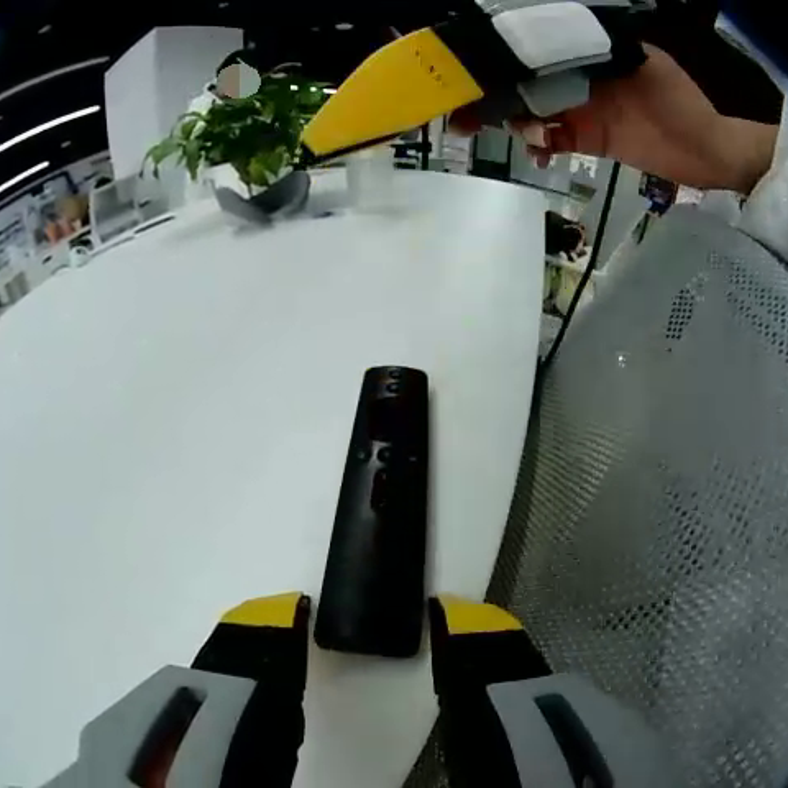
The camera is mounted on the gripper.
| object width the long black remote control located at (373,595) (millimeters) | 35 |
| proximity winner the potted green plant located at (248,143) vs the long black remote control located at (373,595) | long black remote control |
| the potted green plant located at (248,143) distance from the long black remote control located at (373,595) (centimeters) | 67.7 |
